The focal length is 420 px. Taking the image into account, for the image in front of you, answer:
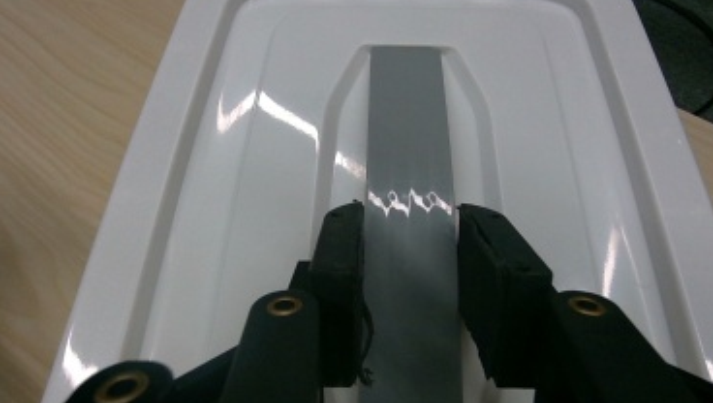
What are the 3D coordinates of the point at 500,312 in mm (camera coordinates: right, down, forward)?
(26, 20, 75)

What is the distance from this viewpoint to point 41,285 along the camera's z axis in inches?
10.03

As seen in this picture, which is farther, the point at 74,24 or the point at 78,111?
the point at 74,24

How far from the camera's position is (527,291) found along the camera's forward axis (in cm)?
7.4

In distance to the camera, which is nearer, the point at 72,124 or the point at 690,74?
the point at 72,124

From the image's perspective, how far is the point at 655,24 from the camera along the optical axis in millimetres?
1191

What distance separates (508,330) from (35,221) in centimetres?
30.4

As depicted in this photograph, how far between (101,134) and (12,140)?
0.062 metres

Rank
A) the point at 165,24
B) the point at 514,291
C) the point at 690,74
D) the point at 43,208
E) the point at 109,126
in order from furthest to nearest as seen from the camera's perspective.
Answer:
the point at 690,74 → the point at 165,24 → the point at 109,126 → the point at 43,208 → the point at 514,291

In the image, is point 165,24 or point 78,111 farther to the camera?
point 165,24

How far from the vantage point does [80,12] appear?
36.2 cm

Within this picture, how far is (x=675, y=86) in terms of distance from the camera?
109.1 centimetres

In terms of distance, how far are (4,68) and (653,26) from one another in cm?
147.6

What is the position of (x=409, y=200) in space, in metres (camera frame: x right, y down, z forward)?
(0.016, 0.000, 0.126)

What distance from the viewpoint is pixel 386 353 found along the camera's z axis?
94 millimetres

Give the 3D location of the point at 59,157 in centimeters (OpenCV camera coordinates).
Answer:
(-20.2, -3.0, 29.5)

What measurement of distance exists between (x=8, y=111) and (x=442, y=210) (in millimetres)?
343

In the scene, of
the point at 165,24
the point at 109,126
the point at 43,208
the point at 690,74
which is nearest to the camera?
the point at 43,208

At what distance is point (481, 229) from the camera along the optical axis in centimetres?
9.2

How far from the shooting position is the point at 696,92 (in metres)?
1.080

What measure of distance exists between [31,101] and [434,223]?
0.337 metres

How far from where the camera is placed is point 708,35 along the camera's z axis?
3.818 feet

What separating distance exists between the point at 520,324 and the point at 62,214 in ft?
0.970
